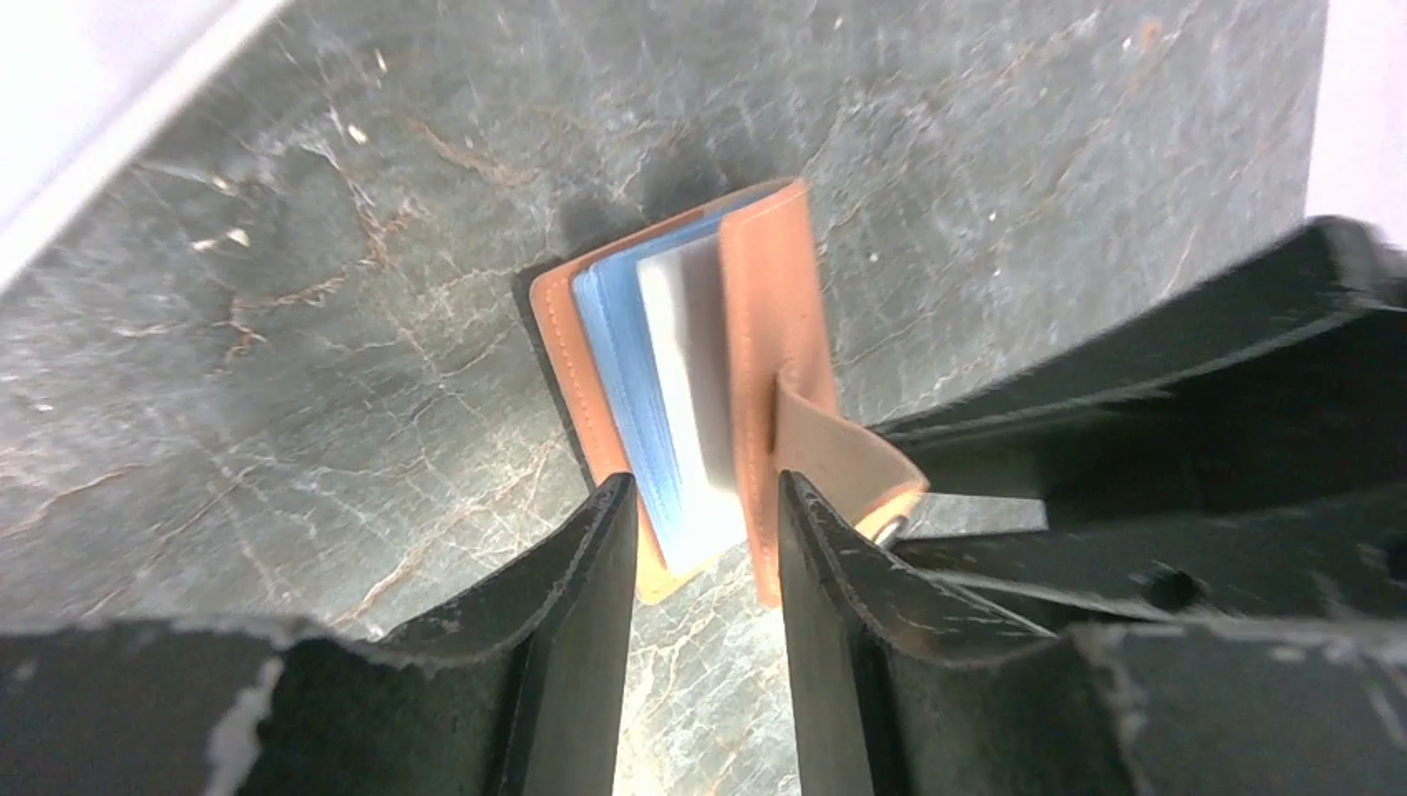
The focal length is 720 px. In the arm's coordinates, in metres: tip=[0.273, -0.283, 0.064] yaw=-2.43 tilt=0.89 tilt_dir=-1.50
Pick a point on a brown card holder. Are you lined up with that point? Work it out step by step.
Brown card holder: at (793, 435)
Spot straight below the gripper: (598, 440)
Error right in the picture: about 0.025 m
Error up in the picture: about 0.008 m
Picture right, in the arm's axes = (cos(yaw), sin(yaw)) = (cos(-2.43), sin(-2.43)) = (-0.757, -0.653)
Picture up, in the arm's axes = (-sin(yaw), cos(yaw)) = (0.653, -0.757)
Move = error right * picture right + error up * picture up = 0.025 * (-0.757, -0.653) + 0.008 * (0.653, -0.757) = (-0.014, -0.022) m
Goal = tip + move = (0.273, -0.283) + (-0.014, -0.022) = (0.259, -0.305) m
Distance to move = sqrt((-0.014)^2 + (-0.022)^2) = 0.026 m
Lined up (within 0.02 m)? 0.026 >= 0.02, so no
